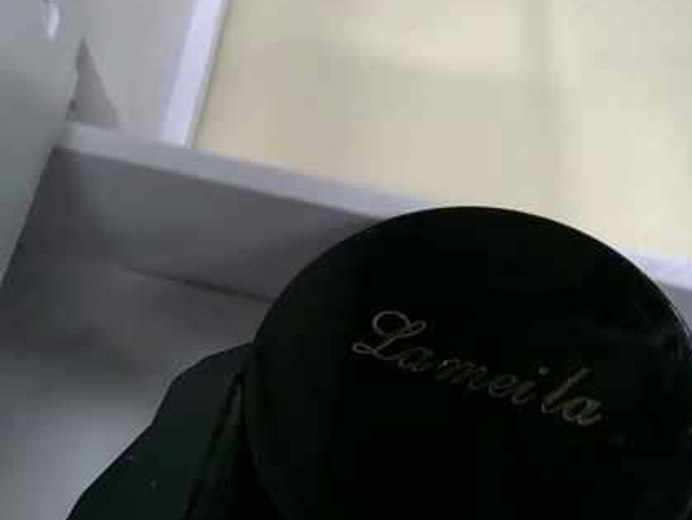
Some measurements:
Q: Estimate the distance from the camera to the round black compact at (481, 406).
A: The round black compact at (481, 406) appears at a camera distance of 6.7 centimeters.
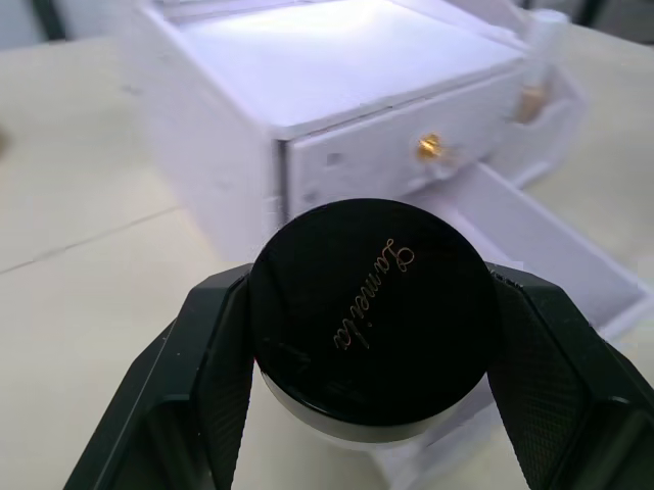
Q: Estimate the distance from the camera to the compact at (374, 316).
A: The compact at (374, 316) appears at a camera distance of 7.6 centimeters.
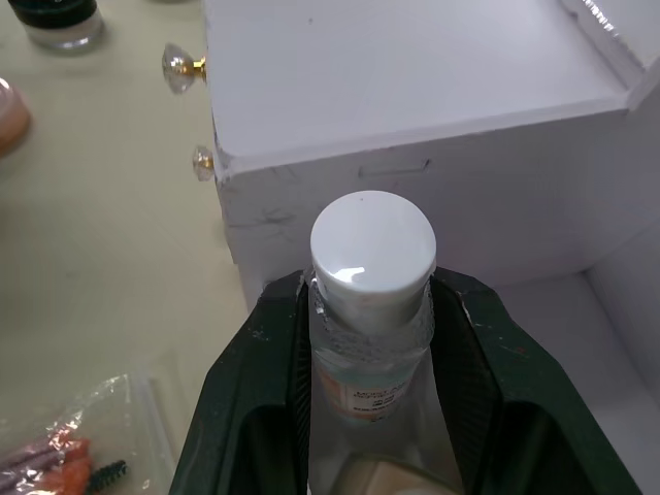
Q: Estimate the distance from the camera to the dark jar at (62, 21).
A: The dark jar at (62, 21) appears at a camera distance of 27.5 centimeters.
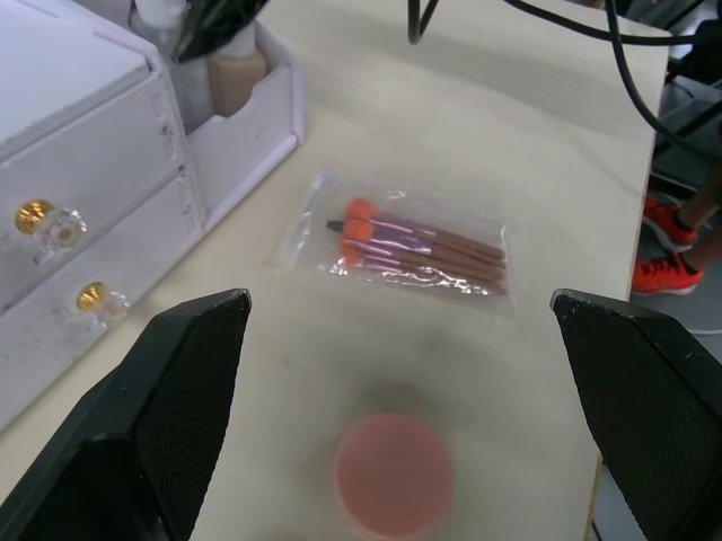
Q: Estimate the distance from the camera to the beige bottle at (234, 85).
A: The beige bottle at (234, 85) appears at a camera distance of 28.0 centimeters.
